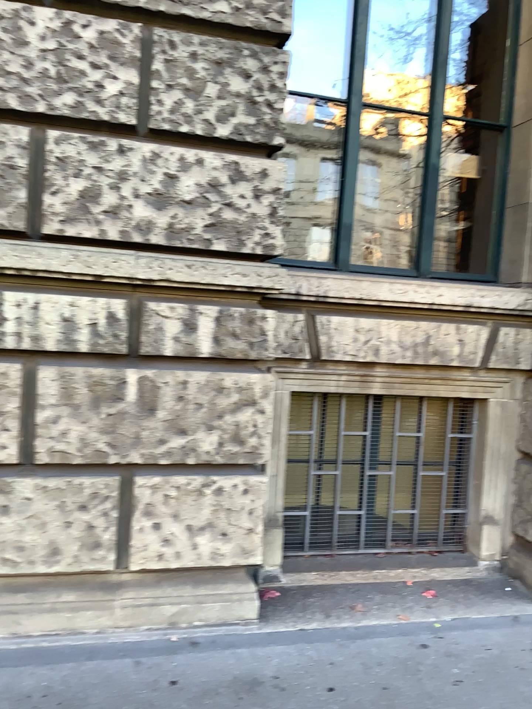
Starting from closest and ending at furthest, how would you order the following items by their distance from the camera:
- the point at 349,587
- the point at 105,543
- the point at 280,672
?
the point at 280,672
the point at 105,543
the point at 349,587

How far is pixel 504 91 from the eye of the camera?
12.3 feet

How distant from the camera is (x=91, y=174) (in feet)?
8.54

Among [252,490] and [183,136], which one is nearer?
[183,136]

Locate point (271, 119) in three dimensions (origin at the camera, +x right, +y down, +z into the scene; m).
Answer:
(0.03, -1.08, 2.79)

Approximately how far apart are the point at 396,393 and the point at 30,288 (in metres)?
2.11

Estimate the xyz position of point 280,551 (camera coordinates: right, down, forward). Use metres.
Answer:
(0.09, 1.18, 3.40)

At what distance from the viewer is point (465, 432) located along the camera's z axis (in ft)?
12.0

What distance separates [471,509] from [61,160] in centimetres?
302

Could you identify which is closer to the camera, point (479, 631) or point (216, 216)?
point (216, 216)

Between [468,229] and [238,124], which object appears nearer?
[238,124]

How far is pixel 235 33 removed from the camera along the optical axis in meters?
2.72

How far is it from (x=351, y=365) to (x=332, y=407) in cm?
31

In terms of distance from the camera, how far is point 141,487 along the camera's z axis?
108 inches

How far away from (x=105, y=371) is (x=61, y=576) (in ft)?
3.19

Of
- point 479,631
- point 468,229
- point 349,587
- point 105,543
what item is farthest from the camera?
point 468,229

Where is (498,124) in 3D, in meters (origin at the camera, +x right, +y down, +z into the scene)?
(1.50, -1.43, 3.79)

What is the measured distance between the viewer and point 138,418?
8.93 feet

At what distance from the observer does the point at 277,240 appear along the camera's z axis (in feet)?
9.34

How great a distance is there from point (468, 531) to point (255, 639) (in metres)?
1.60

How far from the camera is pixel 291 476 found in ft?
11.4

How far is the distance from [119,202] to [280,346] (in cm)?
104

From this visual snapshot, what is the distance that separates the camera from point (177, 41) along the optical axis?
264 cm
